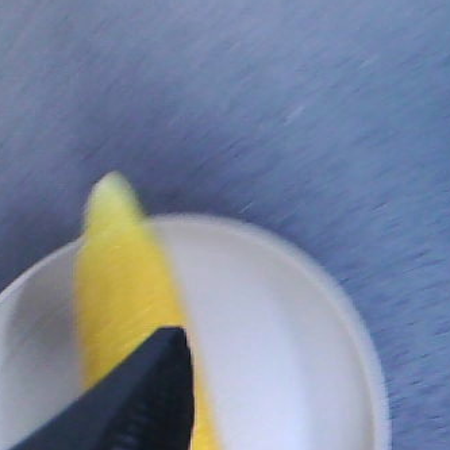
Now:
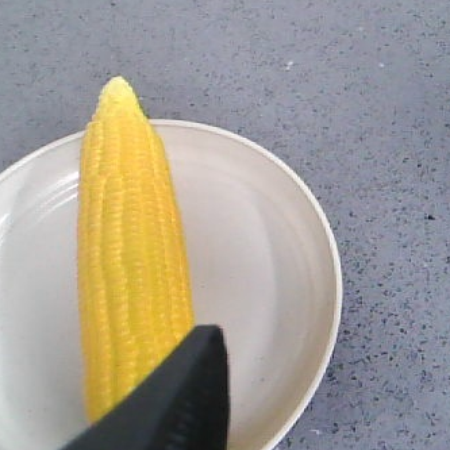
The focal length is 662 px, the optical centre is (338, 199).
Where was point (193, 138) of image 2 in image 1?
[198, 234]
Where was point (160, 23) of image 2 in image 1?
[140, 74]
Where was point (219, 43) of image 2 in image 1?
[211, 95]
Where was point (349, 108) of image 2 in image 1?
[364, 166]
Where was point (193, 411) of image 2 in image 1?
on the gripper
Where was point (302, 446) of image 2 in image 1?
out of view
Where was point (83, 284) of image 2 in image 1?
out of view
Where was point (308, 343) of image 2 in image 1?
out of view
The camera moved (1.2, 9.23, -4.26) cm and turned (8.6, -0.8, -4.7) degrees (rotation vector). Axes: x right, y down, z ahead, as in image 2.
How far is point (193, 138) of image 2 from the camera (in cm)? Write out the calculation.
In image 1: (198, 234)
Lens distortion: small
With the camera's turn undone = (198, 234) rotated by (-8.6, 0.8, 4.7) degrees = (199, 323)
Shift in y = 323 − 138 = 185 px
Pixels from centre = 323 − 199 = 124 px
Depth = (focal length × move down − pixels from centre × move ahead) ÷ shift = (662 × 9.23 − 124 × (-4.26)) ÷ 185 = (6110.26 − (-528.24)) ÷ 185 = 6638.5 ÷ 185 = 35.9 cm
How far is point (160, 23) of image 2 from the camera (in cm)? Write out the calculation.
In image 1: (140, 74)
Lens distortion: small
With the camera's turn undone = (140, 74) rotated by (-8.6, 0.8, 4.7) degrees = (160, 160)
Shift in y = 160 − 23 = 137 px
Pixels from centre = 160 − 199 = -39 px
Depth = (focal length × move down − pixels from centre × move ahead) ÷ shift = (662 × 9.23 − (-39) × (-4.26)) ÷ 137 = (6110.26 − 166.14) ÷ 137 = 5944.12 ÷ 137 = 43.4 cm
